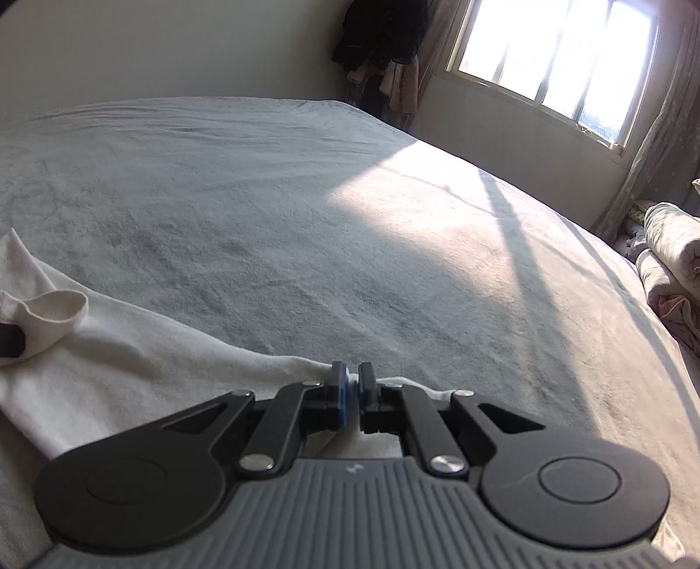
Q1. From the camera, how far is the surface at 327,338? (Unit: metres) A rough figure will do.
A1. approx. 0.20 m

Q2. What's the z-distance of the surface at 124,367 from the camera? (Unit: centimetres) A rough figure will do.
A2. approx. 14 cm

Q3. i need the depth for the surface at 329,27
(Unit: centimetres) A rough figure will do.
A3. approx. 170 cm

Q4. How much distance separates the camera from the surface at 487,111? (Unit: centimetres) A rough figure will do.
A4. approx. 190 cm

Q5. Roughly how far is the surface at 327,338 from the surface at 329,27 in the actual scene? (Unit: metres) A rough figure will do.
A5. approx. 2.39 m

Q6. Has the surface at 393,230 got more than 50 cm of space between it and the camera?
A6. nope

